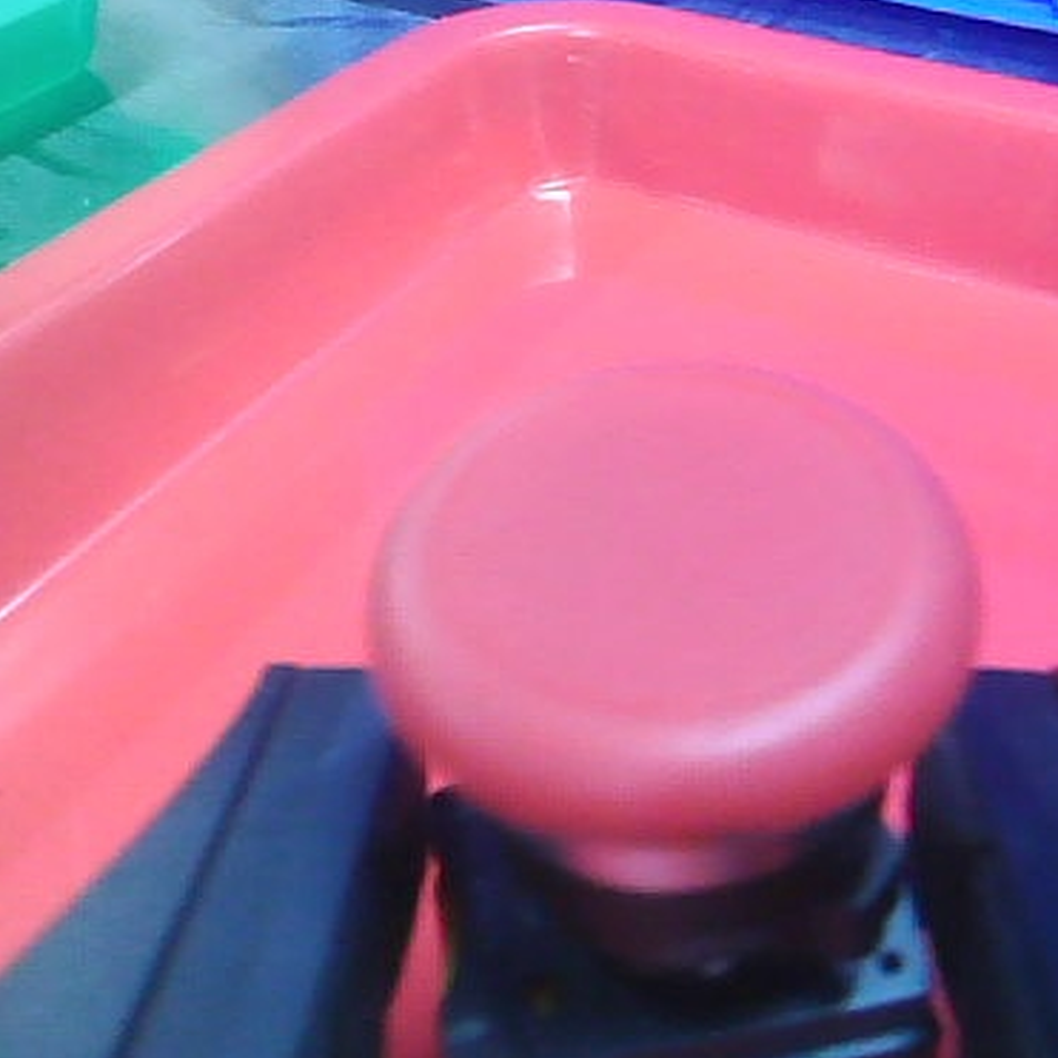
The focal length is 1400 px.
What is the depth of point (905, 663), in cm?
8.2
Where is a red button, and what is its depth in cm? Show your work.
Location: (677, 611)
Opposite edges: (375, 603), (976, 603)
Apparent size = 976 − 375 = 601 px
Actual size ≈ 3.7 cm
Distance from the camera = focal length × actual size ÷ apparent size = 1400 × 3.7 ÷ 601 = 8.6 cm
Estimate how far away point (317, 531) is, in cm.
19.8
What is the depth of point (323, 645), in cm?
18.2
